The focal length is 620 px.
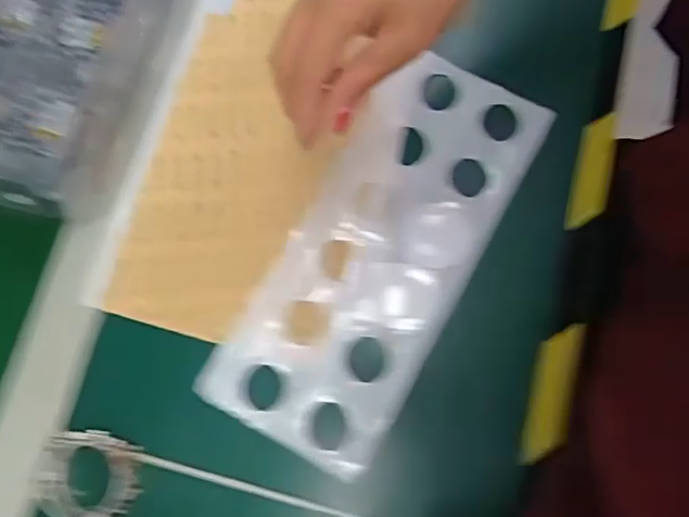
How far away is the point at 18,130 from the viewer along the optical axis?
0.385m

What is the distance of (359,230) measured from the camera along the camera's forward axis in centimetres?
40.8

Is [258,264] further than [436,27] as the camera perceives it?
Yes

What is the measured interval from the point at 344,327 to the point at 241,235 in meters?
0.092

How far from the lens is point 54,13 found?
41.5 centimetres

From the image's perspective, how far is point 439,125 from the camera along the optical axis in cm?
42.7

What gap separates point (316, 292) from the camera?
0.396m

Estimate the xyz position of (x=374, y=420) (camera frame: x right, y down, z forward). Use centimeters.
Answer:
(1.9, 10.1, 38.5)

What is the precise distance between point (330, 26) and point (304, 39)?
1.7 cm

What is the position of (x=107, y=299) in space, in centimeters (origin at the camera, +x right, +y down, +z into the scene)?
(-15.3, 2.6, 40.2)

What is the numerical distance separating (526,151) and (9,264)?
521mm

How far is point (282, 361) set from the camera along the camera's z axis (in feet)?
1.271

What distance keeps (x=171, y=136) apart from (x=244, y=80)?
65 millimetres

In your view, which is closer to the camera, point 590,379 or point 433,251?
point 590,379

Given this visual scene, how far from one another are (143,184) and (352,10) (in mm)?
208

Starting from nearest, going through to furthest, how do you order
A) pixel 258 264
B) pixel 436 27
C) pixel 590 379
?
pixel 436 27
pixel 590 379
pixel 258 264

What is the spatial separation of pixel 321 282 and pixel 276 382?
6.9 cm

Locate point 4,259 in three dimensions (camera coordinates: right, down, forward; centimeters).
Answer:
(-34.8, 0.1, 63.6)

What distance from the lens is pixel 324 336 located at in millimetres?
392

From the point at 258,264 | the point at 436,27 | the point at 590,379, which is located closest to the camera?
the point at 436,27

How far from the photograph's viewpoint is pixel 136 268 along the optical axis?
40.5 cm

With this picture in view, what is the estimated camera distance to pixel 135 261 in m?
0.405
